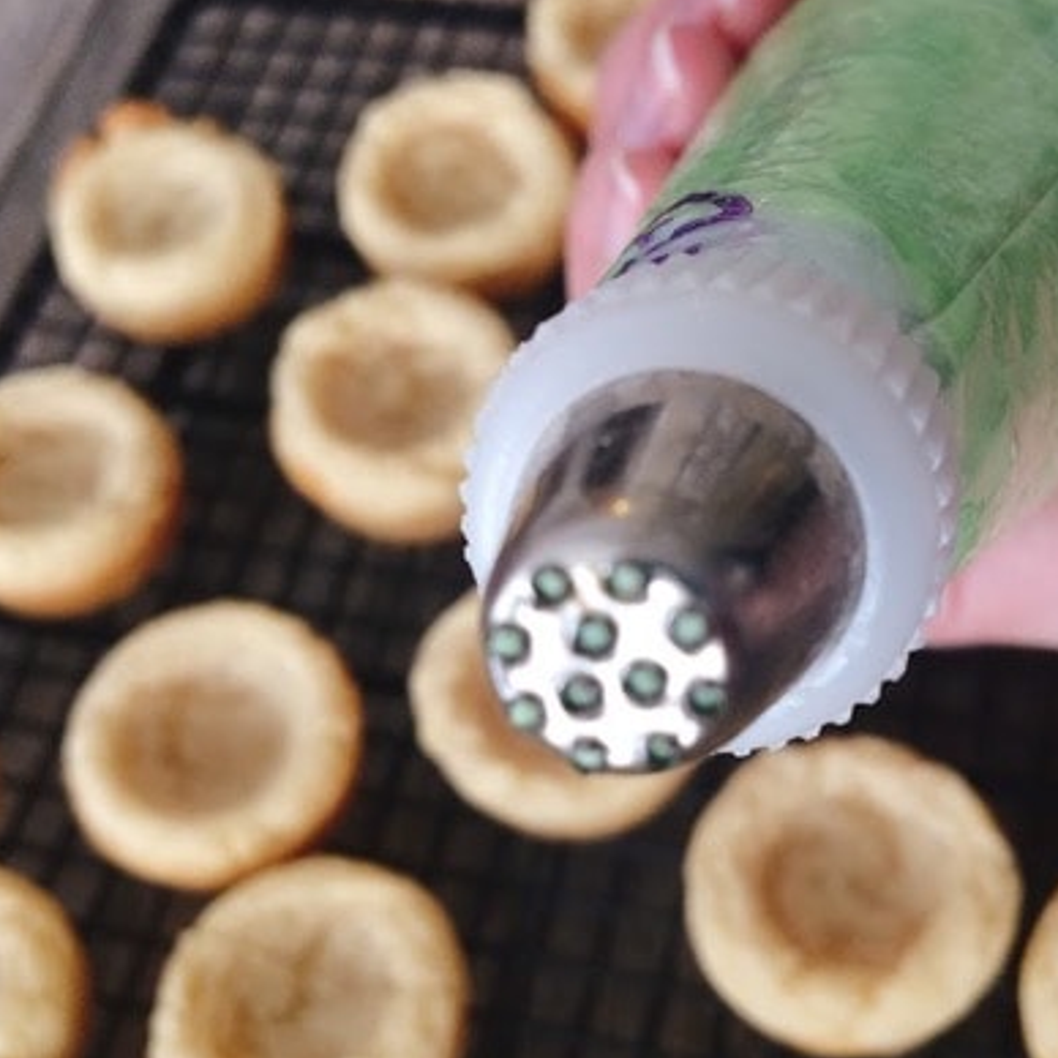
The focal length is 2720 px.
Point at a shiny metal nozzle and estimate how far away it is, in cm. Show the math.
Position in the image: (669, 571)
Edge pixels: (549, 743), (783, 407)
Size in the image = √((783 - 549)² + (743 - 407)²) = 409 px
True size ≈ 2.7 cm
Distance from the camera = focal length · true size / size in the image = 2720 · 2.7 / 409 = 18.0 cm
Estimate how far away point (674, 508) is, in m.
0.174
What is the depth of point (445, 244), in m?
0.373
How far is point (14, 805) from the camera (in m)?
0.344
